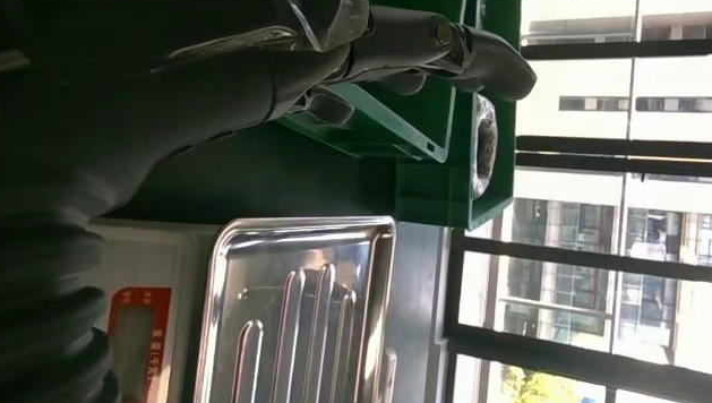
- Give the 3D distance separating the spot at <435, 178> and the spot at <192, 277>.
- 34.2 centimeters
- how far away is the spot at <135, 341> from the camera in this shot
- The spot at <135, 341> sits about 23.1 centimeters away.
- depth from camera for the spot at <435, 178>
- Roughly 53.3 centimeters from the viewpoint.
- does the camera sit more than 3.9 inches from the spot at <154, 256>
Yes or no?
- Yes.
